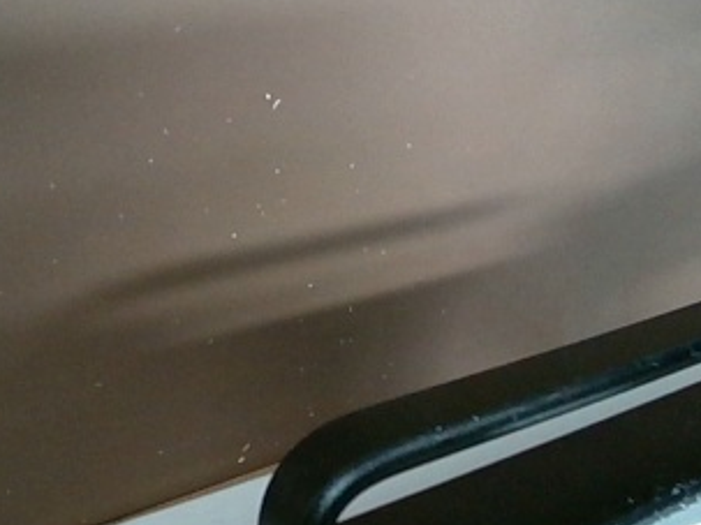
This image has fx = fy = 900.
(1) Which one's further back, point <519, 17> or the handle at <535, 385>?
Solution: point <519, 17>
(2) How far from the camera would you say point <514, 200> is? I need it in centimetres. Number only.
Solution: 38.1
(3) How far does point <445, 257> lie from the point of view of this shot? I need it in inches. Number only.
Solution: 14.6
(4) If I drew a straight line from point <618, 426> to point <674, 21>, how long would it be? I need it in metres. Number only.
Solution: 0.239
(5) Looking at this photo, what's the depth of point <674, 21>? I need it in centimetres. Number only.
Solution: 39.7
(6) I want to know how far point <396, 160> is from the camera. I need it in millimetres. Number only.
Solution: 335
